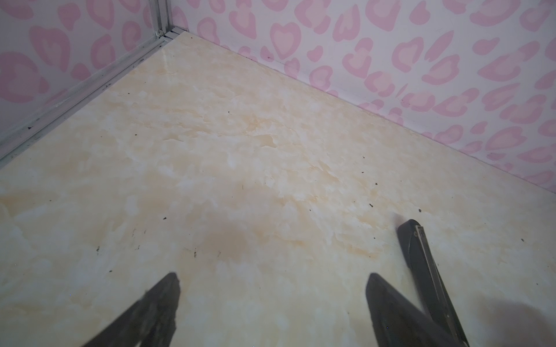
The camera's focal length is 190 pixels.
**Depth of pixel <496, 104> from the viewer (centimetres)?**
44.9 cm

**Compute the depth of pixel <440, 92> in camera coordinates. (Unit: centimetres)**
45.8 cm

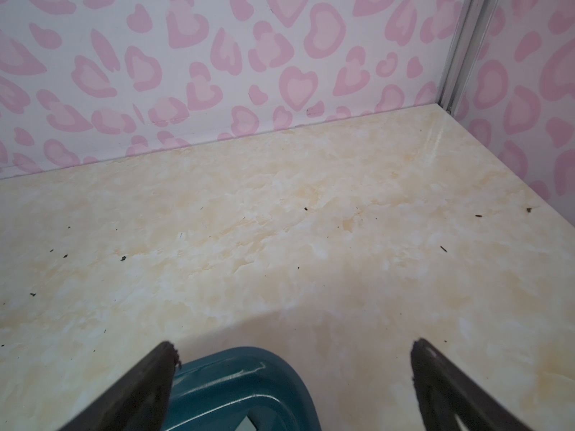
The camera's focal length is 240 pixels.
**Depth of pixel <50, 279> from the viewer (centimetres)?**
30.9 cm

**Compute the depth of pixel <310, 194> in camera coordinates. (Unit: centimetres)**
34.8 cm

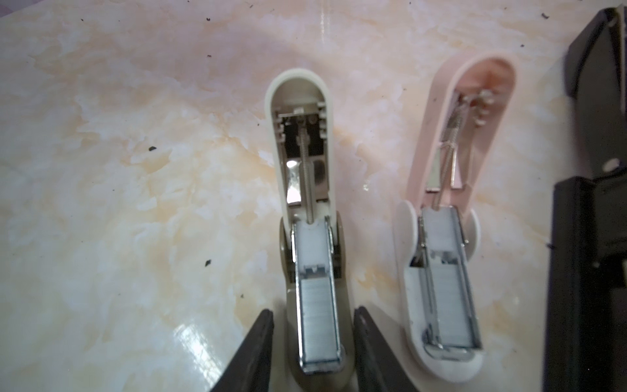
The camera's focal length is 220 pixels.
**Depth of pixel <525, 302> from the viewer (centimetres)?**
9.8 cm

**Compute the depth of pixel <500, 48> in camera coordinates. (Unit: centimetres)**
18.1 cm

